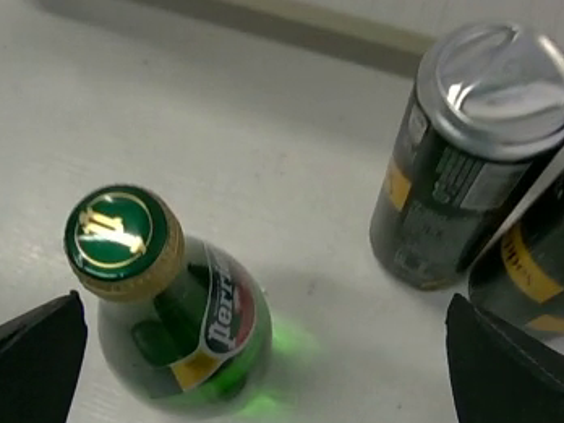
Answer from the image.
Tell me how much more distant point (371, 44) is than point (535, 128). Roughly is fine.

Approximately 187 mm

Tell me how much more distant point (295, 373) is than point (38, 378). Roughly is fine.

Approximately 197 mm

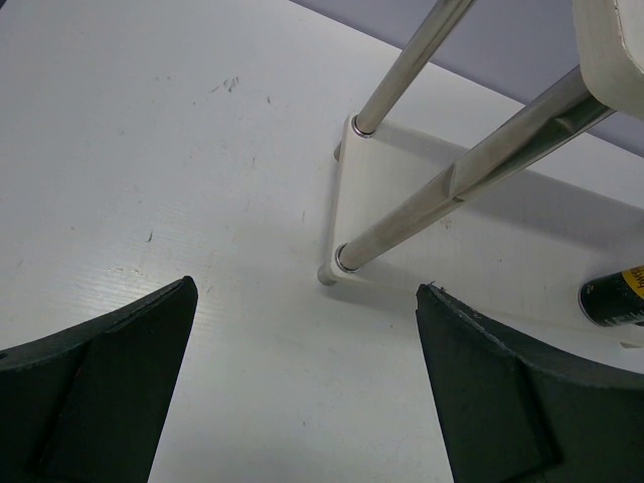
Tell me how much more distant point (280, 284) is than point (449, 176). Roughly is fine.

Approximately 190 mm

